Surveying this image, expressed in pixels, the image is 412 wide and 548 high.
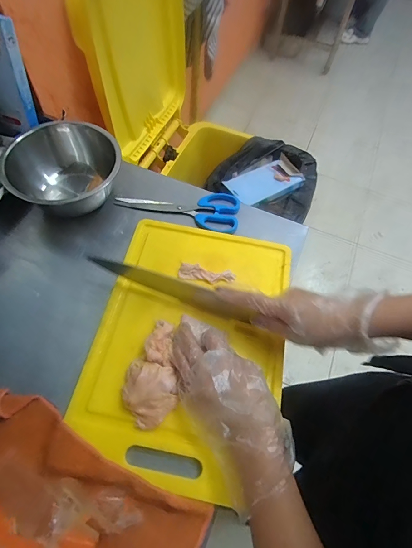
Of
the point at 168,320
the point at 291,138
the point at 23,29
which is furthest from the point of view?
the point at 291,138

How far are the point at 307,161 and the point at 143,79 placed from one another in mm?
524

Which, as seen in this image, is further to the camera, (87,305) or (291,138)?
(291,138)

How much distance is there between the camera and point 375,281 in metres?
1.453

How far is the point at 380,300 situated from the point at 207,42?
1.104 meters

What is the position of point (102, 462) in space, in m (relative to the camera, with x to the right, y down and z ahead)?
(-0.111, 0.203, 0.346)

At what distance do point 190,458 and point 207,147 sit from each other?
923 mm

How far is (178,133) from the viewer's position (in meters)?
1.061

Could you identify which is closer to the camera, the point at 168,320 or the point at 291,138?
the point at 168,320

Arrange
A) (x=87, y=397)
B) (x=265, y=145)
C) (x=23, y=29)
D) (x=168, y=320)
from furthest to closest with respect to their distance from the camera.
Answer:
(x=265, y=145), (x=23, y=29), (x=168, y=320), (x=87, y=397)

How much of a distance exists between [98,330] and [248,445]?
234 millimetres

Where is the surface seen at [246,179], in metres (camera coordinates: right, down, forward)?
(0.116, -0.270, 0.917)

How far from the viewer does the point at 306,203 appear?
2.962 feet

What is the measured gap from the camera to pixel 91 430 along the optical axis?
36.2cm

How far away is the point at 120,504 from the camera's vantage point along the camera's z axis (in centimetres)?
32.7

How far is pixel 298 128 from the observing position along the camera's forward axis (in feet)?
6.740

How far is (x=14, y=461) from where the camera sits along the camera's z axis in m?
0.332

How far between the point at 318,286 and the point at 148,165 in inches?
36.82

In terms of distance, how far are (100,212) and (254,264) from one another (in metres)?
0.269

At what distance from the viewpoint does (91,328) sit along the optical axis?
1.414 ft

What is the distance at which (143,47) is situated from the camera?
81.1cm

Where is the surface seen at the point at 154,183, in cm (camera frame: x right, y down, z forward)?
(-9.2, -16.1, 56.8)
